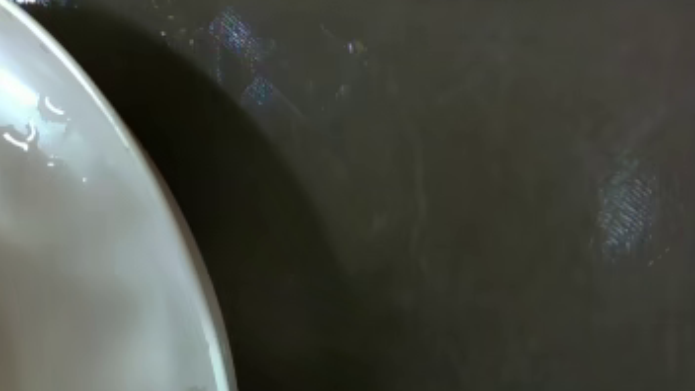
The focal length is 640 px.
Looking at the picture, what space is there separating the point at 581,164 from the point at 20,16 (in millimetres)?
95

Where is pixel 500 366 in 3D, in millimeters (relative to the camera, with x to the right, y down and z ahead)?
(22, 26, 99)

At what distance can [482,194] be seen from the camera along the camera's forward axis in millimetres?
101

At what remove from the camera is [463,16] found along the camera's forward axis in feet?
0.33

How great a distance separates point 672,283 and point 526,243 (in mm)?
19

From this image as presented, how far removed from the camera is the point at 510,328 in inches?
3.90

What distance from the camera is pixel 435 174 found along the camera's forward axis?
0.10m

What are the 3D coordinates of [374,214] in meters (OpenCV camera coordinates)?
(0.004, 0.003, 0.104)

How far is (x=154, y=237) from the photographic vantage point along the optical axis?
0.11 metres

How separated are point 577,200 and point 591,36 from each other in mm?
23

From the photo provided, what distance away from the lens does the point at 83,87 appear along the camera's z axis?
10.8cm

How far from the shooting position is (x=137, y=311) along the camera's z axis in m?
0.11

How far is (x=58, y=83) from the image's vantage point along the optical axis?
110mm

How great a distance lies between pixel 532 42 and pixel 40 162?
84mm

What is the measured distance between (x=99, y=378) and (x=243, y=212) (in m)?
0.04

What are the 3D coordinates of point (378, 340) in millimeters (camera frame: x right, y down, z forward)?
(5, 23, 103)

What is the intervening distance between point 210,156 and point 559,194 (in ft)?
0.18

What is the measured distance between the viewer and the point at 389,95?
104 mm
